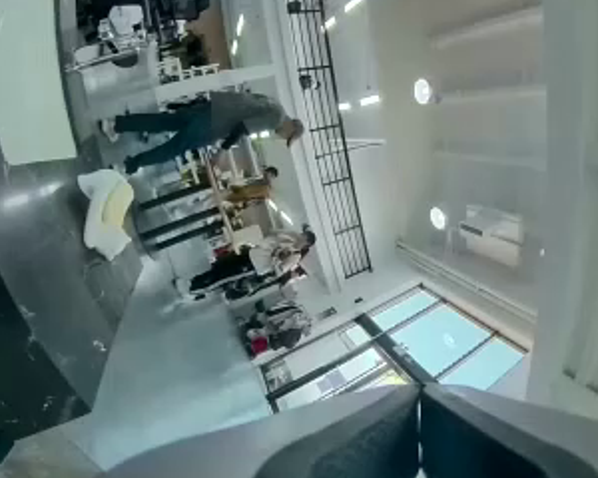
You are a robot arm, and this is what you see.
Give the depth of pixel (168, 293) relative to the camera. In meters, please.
about 3.28 m
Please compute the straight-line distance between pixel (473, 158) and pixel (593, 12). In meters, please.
about 5.79 m
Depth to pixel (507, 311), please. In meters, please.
about 4.92 m
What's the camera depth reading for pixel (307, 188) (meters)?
about 7.20 m
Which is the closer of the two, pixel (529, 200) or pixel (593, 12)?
pixel (593, 12)
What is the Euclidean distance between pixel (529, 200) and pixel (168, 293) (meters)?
about 6.21 m
